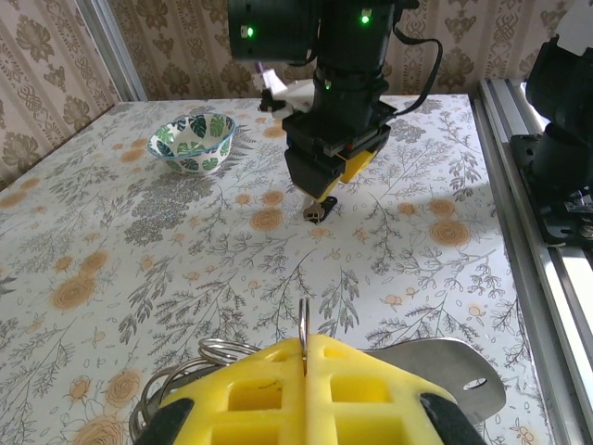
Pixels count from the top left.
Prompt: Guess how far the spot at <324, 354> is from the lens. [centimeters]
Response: The camera is 8.2 cm from the spot at <324, 354>.

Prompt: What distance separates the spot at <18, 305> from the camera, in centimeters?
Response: Looks like 37.3 cm.

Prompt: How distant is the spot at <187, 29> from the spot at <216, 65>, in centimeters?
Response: Looks like 8.2 cm.

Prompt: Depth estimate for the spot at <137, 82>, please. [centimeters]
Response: The depth is 80.0 cm.

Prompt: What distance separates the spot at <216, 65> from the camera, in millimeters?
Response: About 734 mm from the camera.

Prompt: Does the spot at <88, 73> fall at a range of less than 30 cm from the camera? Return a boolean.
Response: false

